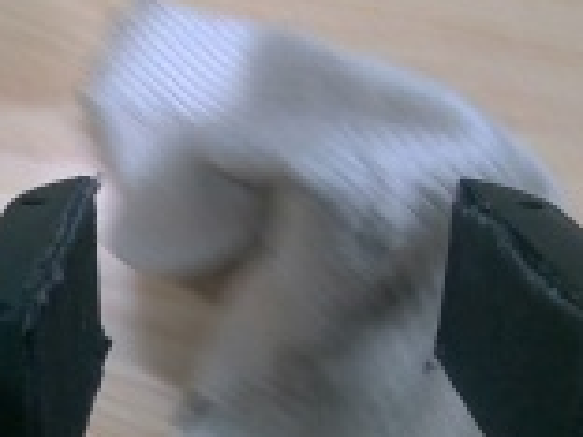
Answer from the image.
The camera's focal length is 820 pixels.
In terms of depth, which comes first from the camera: pixel [155, 229] or pixel [196, 9]? Tell me briefly.
Answer: Of pixel [155, 229] and pixel [196, 9], the shallower in depth is pixel [155, 229].
In terms of depth, which comes first from the camera: pixel [528, 20] or the cloth at [297, 330]? Tell me briefly.
Answer: Of pixel [528, 20] and the cloth at [297, 330], the shallower in depth is the cloth at [297, 330].
In terms of depth, which comes first from the camera: pixel [233, 356] or pixel [110, 106]? Tell me briefly.
Answer: Of pixel [233, 356] and pixel [110, 106], the shallower in depth is pixel [233, 356].
how far away is pixel [304, 334] from the camera in this shot
Report lengths in centimeters. Roughly is fine. Tell me briefly.
Answer: The camera is separated from pixel [304, 334] by 16 centimetres.
Pixel [196, 296] — depth (centimeters)? Roughly is fine. Tell me briefly.
Answer: Seen from the camera, pixel [196, 296] lies at a depth of 18 centimetres.
Say how far the cloth at [297, 330] is from pixel [196, 9]. Report lengths in centimeters. Roughly is fine. Tell me briefly.
Answer: The estimated distance from pixel [196, 9] to the cloth at [297, 330] is 10 centimetres.
Give me the direct distance from pixel [196, 296] to pixel [304, 334]. Report lengths in centimeters. Roughly is fine. Tell me briefly.
Answer: distance from pixel [196, 296] to pixel [304, 334] is roughly 3 centimetres
Taking depth into account, what's the distance between pixel [155, 229] and pixel [110, 106] (centimeters)? Roughly is fine. Tell me briefly.
Answer: Pixel [110, 106] lies at a distance from pixel [155, 229] of about 4 centimetres.
